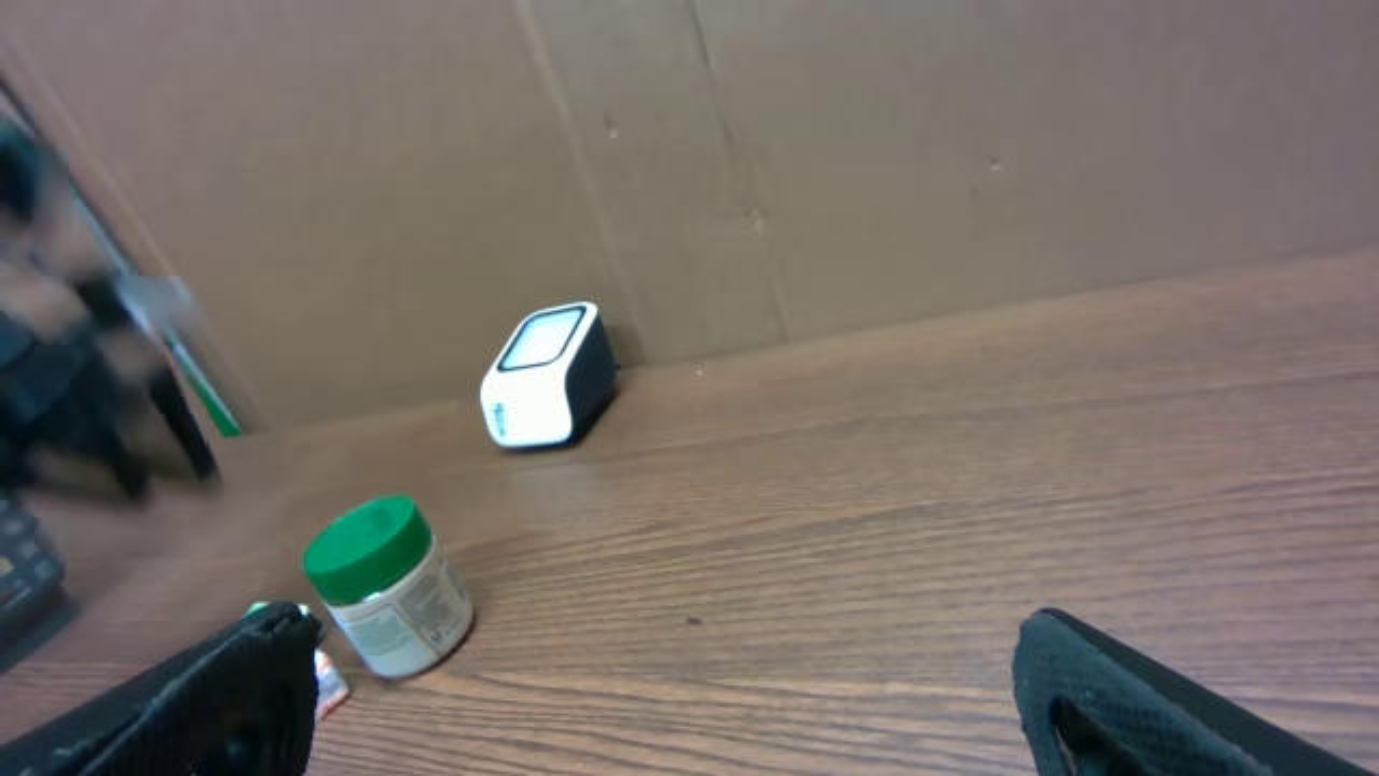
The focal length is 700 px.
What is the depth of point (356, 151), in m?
0.712
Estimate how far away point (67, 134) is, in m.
0.841
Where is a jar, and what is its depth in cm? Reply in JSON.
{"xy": [384, 580], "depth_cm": 36.9}
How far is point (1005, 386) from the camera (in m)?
0.465
